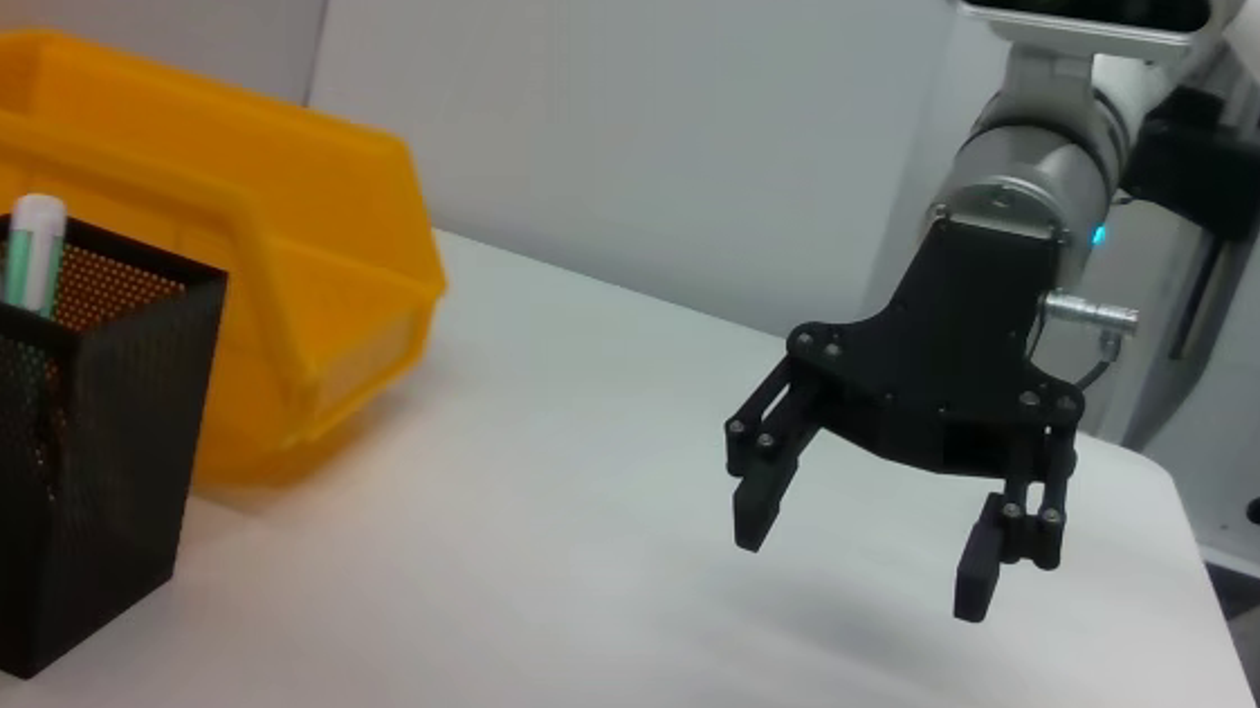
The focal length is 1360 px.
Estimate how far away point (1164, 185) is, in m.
1.987
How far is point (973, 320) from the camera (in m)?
0.418
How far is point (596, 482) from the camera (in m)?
0.610
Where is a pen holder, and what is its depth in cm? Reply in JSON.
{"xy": [77, 401], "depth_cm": 36.9}
